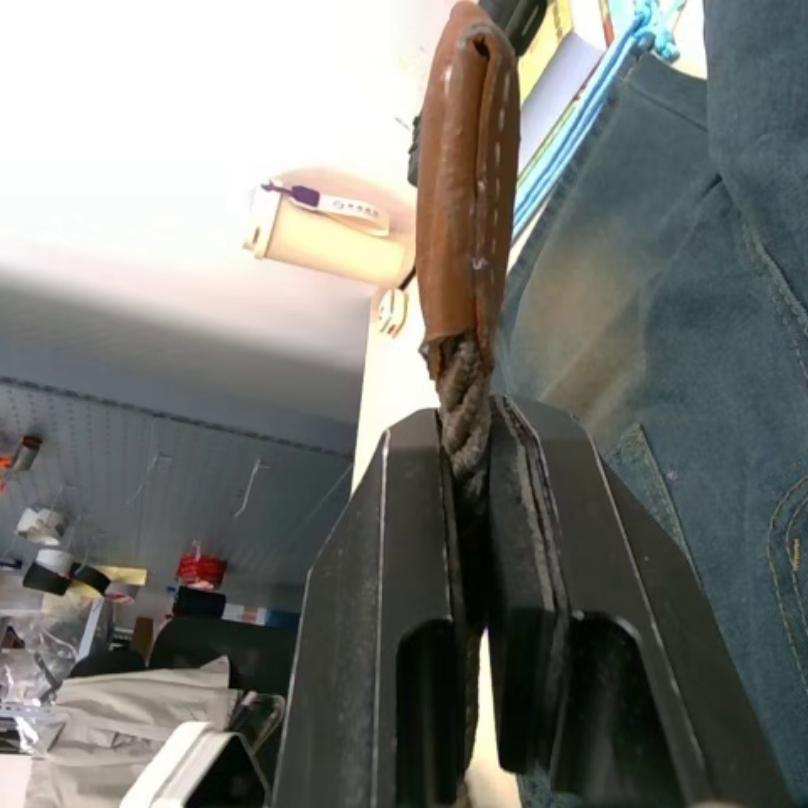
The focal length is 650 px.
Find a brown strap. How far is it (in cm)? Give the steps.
Pixel: (470, 105)
Edge pixels: (420, 188), (514, 193)
Size in pixels = sqrt((514 - 420)^2 + (193 - 188)^2) = 94 px
True size ≈ 1.1 cm
Depth = focal length * true size / size in pixels = 650 * 1.1 / 94 = 7.6 cm
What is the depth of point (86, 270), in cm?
88.4
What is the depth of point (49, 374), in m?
0.836
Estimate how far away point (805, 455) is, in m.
0.218
